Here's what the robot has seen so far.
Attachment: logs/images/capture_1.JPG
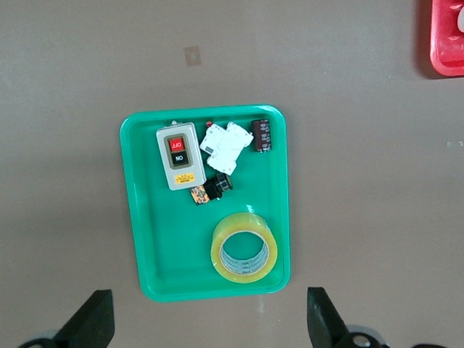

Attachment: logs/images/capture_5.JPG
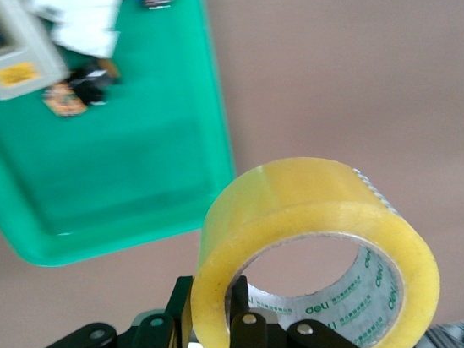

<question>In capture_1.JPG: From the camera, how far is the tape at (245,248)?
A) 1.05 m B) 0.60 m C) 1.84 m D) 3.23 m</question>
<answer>B</answer>
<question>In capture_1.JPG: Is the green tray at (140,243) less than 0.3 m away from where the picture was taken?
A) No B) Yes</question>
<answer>A</answer>
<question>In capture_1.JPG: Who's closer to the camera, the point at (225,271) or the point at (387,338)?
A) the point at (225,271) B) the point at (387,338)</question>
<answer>A</answer>
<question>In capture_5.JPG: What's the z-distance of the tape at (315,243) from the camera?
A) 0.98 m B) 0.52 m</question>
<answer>B</answer>
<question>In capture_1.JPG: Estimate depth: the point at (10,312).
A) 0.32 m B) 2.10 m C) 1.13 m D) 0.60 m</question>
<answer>D</answer>
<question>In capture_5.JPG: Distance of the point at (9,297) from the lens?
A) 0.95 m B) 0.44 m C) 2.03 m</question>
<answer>B</answer>
